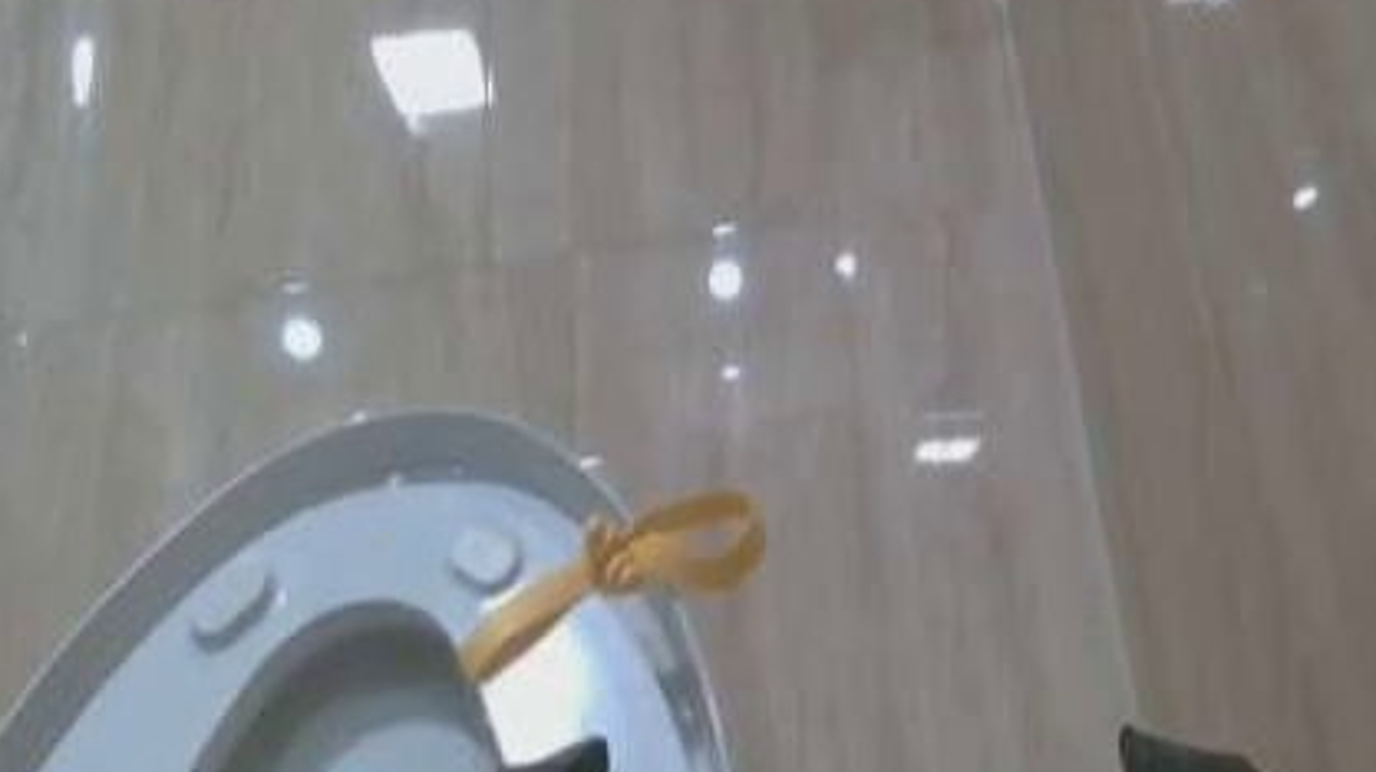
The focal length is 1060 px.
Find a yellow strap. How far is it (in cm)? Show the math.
Pixel: (645, 555)
Endpoints: (480, 622), (761, 515)
Apparent span = √((761 - 480)² + (622 - 515)²) = 301 px
Actual span ≈ 14.8 cm
Depth = focal length × actual span / apparent span = 1060 × 14.8 / 301 = 52.1 cm
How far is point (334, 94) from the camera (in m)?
0.935
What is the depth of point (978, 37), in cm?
97.8
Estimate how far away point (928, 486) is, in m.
0.841
